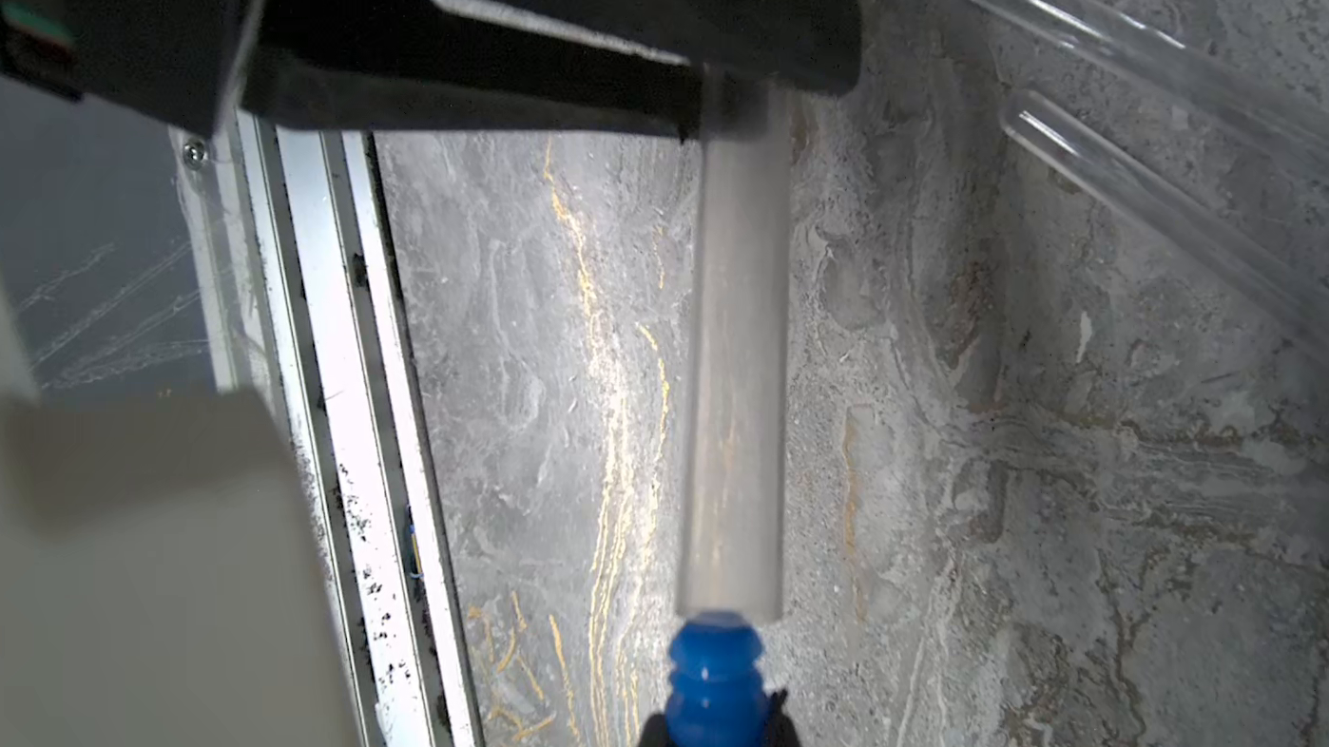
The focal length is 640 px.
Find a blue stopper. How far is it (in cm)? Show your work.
Pixel: (713, 721)
Endpoints: (664, 712), (767, 712)
Span in the image = 767 - 664 = 103 px
Real span: about 1.4 cm
Depth = focal length * real span / span in the image = 640 * 1.4 / 103 = 8.7 cm
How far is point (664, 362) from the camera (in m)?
0.230
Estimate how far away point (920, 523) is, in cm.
21.4
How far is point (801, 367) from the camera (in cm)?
22.1
